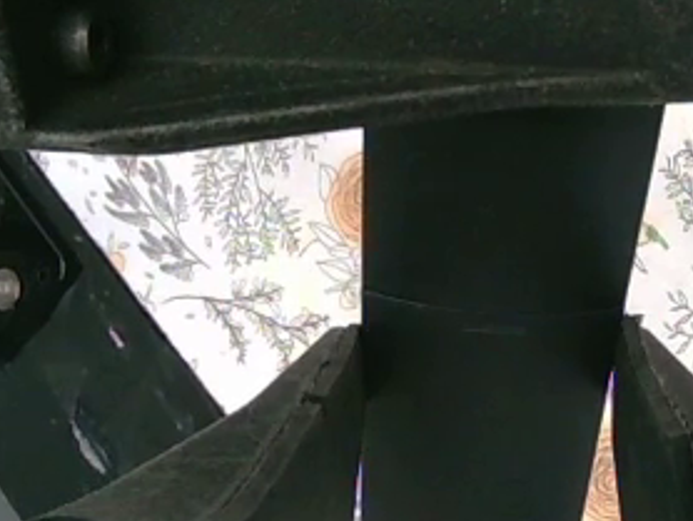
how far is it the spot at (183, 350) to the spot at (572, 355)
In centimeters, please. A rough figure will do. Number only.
32

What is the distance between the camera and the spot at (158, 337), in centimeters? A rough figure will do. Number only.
46

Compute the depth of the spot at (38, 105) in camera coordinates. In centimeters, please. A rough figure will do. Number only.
10

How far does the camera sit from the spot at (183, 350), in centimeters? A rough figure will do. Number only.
45

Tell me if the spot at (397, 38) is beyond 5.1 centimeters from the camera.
Yes

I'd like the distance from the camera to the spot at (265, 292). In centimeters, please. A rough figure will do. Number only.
42

